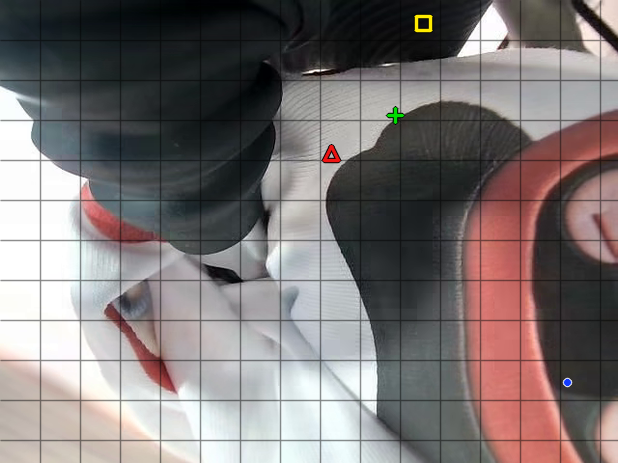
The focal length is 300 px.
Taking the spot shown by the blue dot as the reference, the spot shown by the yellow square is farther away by 2.2cm.
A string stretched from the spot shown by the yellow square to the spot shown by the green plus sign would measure 2.9cm.
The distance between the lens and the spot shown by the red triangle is 7.0cm.
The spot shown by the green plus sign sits 6.8cm from the camera.
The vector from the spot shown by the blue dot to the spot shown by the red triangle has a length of 6.3cm.
